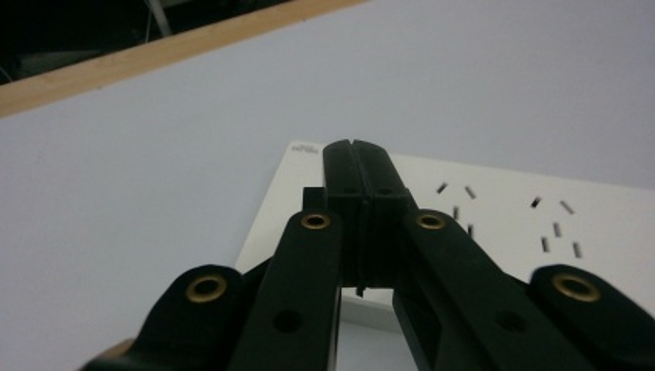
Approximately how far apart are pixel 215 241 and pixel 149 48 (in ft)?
0.97

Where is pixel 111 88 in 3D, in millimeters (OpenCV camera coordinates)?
(-186, -84, 287)

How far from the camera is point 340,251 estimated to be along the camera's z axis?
0.07 meters

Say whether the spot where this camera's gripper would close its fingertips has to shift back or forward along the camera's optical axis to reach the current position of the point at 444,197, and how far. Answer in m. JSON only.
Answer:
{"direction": "forward", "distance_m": 0.056}

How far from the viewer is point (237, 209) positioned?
19.5cm

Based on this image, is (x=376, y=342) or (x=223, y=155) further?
(x=223, y=155)

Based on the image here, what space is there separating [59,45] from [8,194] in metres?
1.81

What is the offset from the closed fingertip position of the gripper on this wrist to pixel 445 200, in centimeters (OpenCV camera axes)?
(4.9, 0.5, 5.4)

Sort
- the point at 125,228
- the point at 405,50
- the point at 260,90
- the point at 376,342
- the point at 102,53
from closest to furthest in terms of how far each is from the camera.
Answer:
1. the point at 376,342
2. the point at 125,228
3. the point at 260,90
4. the point at 405,50
5. the point at 102,53

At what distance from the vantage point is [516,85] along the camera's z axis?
261 millimetres

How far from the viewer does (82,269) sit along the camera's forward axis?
17.4cm

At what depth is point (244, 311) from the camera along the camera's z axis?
62 mm

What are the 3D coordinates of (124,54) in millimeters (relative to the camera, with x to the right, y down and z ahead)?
(-222, -143, 363)

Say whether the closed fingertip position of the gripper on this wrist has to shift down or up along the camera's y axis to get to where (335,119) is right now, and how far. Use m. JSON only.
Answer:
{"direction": "up", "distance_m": 0.050}

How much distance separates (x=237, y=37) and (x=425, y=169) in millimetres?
294

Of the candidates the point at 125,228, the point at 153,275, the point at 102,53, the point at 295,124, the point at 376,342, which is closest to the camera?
the point at 376,342

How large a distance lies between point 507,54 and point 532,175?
0.17m

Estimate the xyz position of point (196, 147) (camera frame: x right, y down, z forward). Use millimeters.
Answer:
(-91, -27, 232)

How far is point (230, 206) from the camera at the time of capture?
19.7 cm

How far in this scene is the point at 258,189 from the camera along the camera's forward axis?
8.07 inches

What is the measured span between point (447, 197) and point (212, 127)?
0.17 metres

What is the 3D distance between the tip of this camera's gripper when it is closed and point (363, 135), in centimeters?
12.7

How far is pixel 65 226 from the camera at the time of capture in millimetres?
193

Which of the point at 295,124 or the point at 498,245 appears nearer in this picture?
the point at 498,245

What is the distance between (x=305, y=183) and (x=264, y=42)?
211mm

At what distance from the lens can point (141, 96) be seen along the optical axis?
277 mm

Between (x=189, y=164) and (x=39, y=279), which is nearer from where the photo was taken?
(x=39, y=279)
